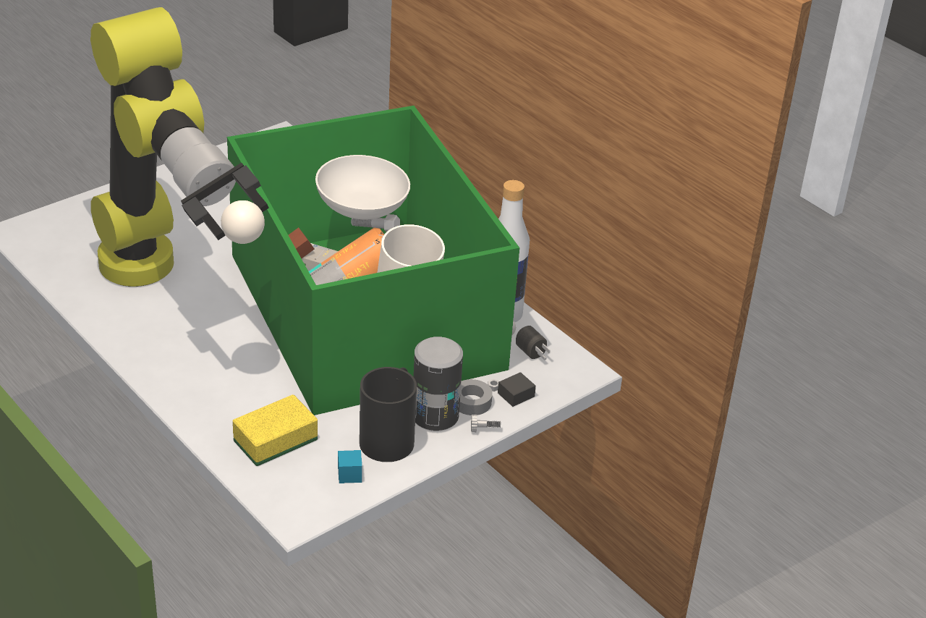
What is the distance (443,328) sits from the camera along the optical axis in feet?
7.284

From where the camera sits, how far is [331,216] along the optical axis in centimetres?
252.8

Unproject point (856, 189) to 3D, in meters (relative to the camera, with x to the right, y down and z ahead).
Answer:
(1.006, -0.306, 4.068)

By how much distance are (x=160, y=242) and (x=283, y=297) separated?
1.059ft

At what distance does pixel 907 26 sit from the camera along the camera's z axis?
15.282ft

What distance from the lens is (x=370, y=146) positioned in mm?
2477

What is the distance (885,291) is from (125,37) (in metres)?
2.177

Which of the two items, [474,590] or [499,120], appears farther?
[474,590]

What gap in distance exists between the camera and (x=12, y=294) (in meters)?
3.547

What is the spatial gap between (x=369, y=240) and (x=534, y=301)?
586 millimetres

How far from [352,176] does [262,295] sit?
233mm

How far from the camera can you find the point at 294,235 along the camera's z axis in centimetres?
241.4

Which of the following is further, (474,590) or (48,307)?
(474,590)

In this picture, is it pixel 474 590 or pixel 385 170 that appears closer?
pixel 385 170

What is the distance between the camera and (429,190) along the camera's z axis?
2.461 m

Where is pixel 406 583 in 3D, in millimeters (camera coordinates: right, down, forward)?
(-103, 506, 2929)

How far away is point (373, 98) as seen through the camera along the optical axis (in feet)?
14.123
